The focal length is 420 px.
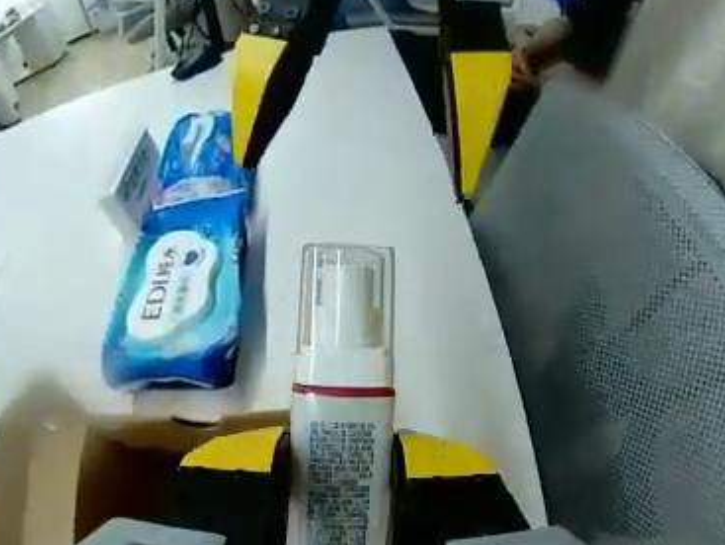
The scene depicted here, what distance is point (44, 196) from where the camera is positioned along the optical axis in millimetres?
476

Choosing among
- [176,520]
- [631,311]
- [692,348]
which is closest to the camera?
[176,520]

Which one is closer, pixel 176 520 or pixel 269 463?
pixel 176 520

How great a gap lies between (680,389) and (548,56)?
0.946 metres

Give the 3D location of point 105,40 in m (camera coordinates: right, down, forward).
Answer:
(-2.565, -2.284, 3.102)

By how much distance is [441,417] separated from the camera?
272 mm

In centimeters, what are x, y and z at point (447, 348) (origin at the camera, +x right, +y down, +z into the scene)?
(6.3, 5.7, 30.3)

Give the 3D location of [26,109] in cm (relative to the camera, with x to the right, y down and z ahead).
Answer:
(-284.3, -132.4, 247.0)

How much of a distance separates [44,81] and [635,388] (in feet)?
14.745

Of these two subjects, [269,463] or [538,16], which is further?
[538,16]

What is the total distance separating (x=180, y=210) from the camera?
36.0 cm

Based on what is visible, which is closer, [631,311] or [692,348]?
[692,348]

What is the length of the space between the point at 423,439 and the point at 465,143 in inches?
3.45

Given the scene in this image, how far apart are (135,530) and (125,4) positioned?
2565 mm

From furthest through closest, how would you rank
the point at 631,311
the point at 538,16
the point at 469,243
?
the point at 538,16 > the point at 469,243 > the point at 631,311

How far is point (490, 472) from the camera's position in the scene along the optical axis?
0.275 ft

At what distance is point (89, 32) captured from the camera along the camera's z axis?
3.245m

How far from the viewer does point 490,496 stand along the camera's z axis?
75mm

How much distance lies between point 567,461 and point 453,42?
0.969ft

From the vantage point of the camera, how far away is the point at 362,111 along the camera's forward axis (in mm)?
495

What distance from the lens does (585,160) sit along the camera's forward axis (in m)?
0.262

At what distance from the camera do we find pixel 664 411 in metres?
0.202

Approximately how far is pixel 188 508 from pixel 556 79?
338 mm
